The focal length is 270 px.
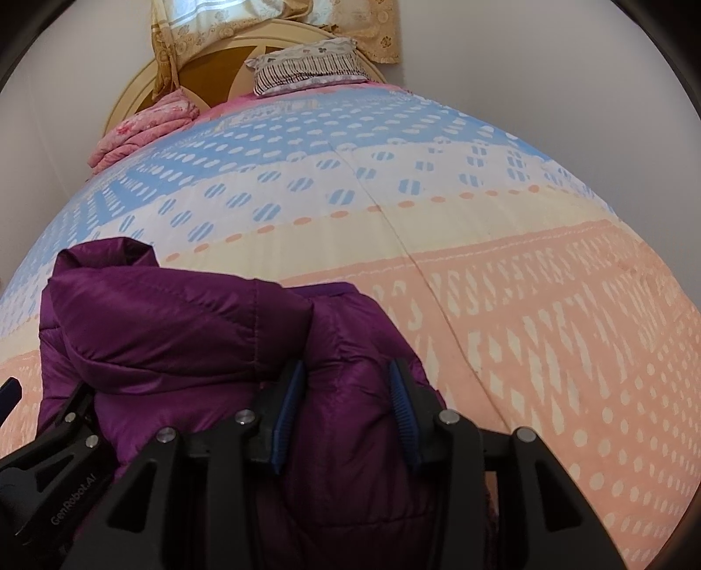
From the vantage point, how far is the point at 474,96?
116.2 centimetres

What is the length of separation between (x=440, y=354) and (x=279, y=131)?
0.49 m

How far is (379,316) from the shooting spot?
0.13 m

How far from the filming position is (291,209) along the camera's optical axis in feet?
0.76

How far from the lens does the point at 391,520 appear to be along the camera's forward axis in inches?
2.56

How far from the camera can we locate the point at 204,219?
9.39 inches

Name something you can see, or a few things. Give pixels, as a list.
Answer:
- striped pillow (307, 66)

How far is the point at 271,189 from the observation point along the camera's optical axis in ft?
0.86

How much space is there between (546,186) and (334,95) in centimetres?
75.7

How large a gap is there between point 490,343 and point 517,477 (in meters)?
0.09

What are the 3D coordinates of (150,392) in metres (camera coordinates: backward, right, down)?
(-0.084, -0.079, 0.038)

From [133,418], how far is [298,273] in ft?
0.43

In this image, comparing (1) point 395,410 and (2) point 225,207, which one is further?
(2) point 225,207

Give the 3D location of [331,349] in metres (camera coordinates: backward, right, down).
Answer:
(-0.109, -0.005, 0.021)

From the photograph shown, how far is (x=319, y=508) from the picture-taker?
0.219 feet

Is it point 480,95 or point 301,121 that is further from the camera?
point 480,95

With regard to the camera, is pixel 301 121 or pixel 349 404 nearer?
pixel 349 404

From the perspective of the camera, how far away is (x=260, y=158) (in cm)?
33.7
